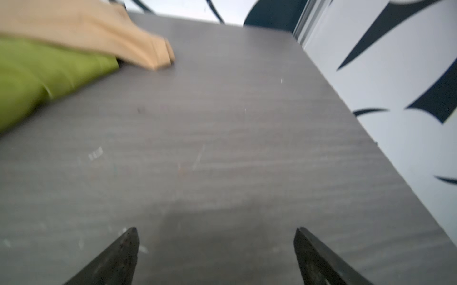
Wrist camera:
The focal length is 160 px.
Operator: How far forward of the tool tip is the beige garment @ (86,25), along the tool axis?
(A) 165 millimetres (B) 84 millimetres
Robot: (A)
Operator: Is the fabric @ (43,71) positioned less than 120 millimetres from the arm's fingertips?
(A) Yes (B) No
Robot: (B)
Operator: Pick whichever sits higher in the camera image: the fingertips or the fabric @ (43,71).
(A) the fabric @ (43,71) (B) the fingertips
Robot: (A)
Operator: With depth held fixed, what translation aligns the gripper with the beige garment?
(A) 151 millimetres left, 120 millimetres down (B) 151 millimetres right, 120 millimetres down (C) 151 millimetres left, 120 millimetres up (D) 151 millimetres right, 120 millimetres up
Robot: (C)
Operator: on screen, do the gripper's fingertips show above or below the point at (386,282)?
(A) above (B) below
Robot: (A)
